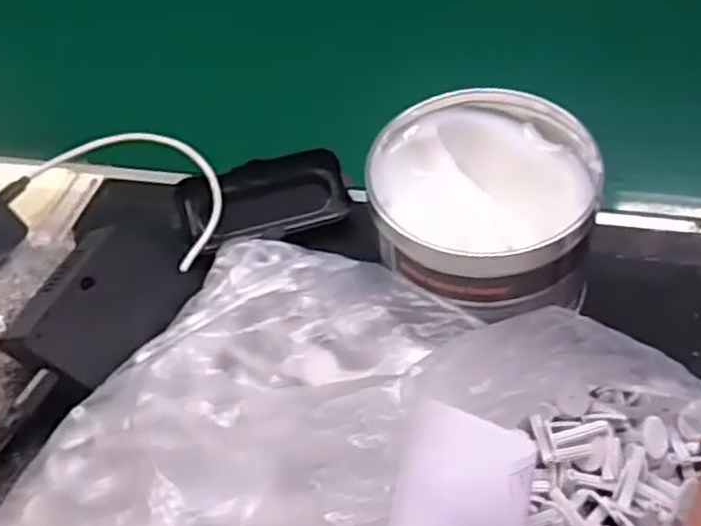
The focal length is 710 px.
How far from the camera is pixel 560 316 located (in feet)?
1.111

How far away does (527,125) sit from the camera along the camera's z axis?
416 millimetres

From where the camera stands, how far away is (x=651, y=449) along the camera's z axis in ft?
1.121

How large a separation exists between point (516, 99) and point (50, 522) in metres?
0.310

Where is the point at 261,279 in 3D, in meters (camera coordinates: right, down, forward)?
(-0.043, 0.007, 0.410)

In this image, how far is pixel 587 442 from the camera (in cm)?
35.6

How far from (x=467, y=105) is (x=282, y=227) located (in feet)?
0.494

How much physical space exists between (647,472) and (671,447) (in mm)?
18

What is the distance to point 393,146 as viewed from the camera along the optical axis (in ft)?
1.347

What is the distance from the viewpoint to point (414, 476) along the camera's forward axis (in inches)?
12.53

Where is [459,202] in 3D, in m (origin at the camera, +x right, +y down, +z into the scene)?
(0.068, -0.037, 0.417)

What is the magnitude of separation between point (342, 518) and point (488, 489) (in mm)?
70

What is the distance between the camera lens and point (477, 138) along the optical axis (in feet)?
1.407

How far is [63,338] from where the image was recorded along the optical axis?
392mm

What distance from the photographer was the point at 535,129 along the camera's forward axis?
1.367ft

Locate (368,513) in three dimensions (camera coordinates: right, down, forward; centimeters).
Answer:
(1.1, 9.1, 27.4)
